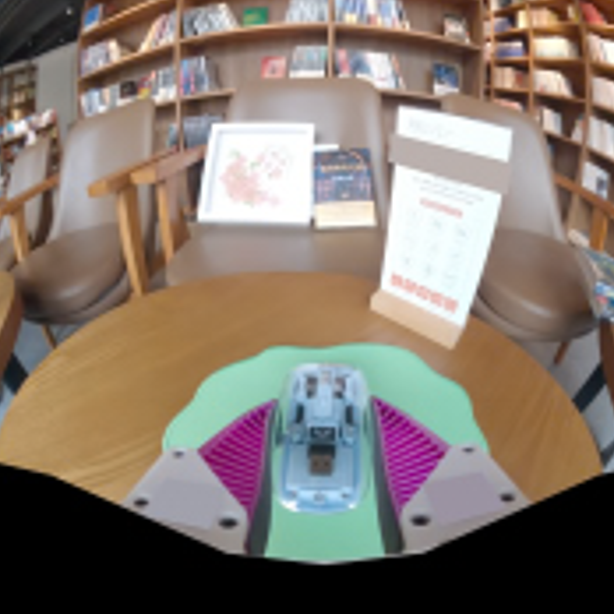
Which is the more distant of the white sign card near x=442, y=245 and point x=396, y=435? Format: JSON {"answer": "white sign card near x=442, y=245"}
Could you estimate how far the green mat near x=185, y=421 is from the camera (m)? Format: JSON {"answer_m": 0.233}
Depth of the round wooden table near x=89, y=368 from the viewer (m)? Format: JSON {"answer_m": 0.267}
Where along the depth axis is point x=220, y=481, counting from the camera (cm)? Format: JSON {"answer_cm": 8.6}
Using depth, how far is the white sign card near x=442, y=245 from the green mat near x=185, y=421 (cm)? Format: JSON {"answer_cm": 28.0}
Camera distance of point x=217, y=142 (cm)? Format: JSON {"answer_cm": 73.7}
